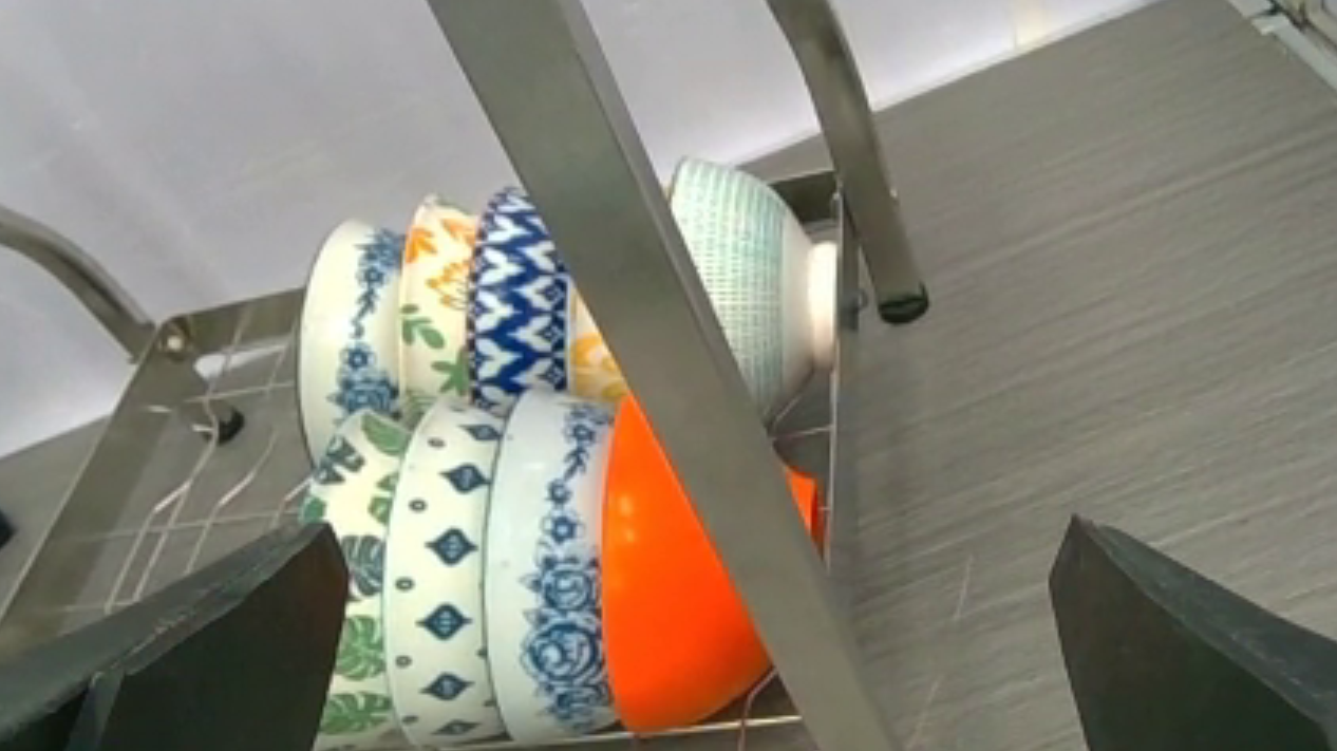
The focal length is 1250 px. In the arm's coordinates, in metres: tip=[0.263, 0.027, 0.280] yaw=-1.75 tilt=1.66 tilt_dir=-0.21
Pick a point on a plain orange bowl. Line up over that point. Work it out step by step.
Plain orange bowl: at (682, 644)
Spot straight below the gripper: below the image
Gap right in the image: about -0.068 m
Gap up in the image: about 0.111 m
Image right, in the arm's axes = (cos(yaw), sin(yaw)) = (cos(-1.75), sin(-1.75)) = (-0.178, -0.984)
Image up, in the arm's axes = (-sin(yaw), cos(yaw)) = (0.984, -0.178)
Move = gap right * image right + gap up * image up = -0.068 * (-0.178, -0.984) + 0.111 * (0.984, -0.178) = (0.121, 0.047) m
New position = tip + move = (0.263, 0.027) + (0.121, 0.047) = (0.384, 0.074) m
Distance to move = sqrt(0.121^2 + 0.047^2) = 0.130 m
Lined up already (within 0.02 m)? 0.130 >= 0.02, so no
